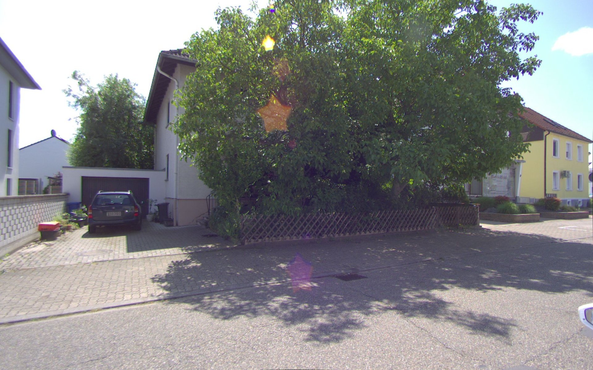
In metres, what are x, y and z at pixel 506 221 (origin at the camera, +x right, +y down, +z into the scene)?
(10.35, 1.63, 15.18)

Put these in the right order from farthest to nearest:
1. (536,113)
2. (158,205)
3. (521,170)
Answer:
(536,113) > (521,170) > (158,205)

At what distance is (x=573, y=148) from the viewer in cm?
3286

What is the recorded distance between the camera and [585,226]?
44.9ft

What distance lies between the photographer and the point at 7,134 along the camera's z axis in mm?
18156

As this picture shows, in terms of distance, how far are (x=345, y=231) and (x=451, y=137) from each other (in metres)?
4.44

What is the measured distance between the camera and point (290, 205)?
29.5 ft

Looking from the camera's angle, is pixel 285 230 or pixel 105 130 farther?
pixel 105 130

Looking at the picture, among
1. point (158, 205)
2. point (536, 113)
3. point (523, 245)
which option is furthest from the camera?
point (536, 113)

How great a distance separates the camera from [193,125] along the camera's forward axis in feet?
26.6

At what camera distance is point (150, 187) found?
16.2 m

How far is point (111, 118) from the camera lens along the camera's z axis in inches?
771

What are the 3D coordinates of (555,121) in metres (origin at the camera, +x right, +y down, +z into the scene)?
(30.27, -7.54, 35.90)

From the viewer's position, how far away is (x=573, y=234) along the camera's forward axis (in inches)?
455

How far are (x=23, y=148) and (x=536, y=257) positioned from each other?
46.5 metres

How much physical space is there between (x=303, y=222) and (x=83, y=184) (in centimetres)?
1211

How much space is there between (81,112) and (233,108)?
49.8ft

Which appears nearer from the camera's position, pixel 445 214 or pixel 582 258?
pixel 582 258

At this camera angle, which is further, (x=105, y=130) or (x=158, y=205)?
(x=105, y=130)

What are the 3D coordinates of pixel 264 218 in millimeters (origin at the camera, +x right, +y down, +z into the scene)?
(-1045, 931, 9379)

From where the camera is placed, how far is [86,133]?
1929 cm

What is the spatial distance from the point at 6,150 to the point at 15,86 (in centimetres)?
405

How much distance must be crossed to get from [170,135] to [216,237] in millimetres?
7528
